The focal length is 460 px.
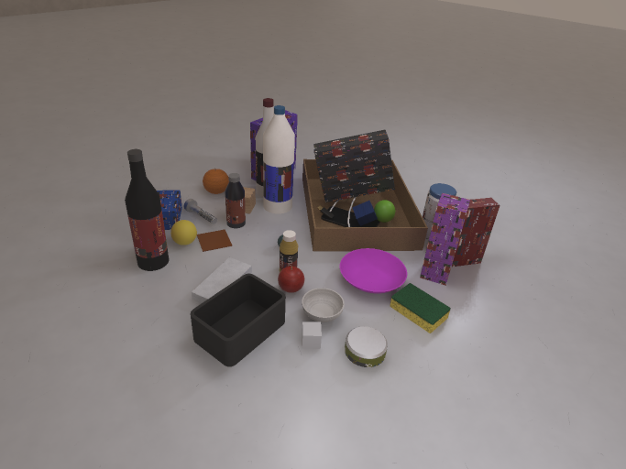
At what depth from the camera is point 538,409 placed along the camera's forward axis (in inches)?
34.59

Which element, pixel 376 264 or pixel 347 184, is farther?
pixel 347 184

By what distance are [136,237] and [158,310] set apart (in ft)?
0.605

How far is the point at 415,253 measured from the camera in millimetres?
1253

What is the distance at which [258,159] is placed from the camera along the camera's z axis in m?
1.383

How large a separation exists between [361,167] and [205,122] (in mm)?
875

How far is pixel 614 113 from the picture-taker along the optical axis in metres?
2.290

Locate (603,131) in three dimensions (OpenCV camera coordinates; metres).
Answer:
(1.300, -0.462, 2.076)

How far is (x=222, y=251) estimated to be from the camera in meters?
1.211

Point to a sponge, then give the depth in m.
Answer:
(420, 307), 1.036 m

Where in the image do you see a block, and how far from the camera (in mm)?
(365,212), 1295 mm

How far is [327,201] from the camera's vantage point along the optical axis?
4.570 feet

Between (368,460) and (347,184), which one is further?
(347,184)

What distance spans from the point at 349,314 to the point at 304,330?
0.140 meters

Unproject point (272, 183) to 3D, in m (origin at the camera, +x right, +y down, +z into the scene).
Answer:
(-0.115, -0.145, 1.317)

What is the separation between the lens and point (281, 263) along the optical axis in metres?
1.130

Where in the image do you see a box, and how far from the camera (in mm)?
[355,166], 1323 mm

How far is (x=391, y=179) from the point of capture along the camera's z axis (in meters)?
1.351

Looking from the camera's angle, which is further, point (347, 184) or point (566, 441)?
point (347, 184)

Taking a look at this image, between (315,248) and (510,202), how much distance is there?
70.5 cm
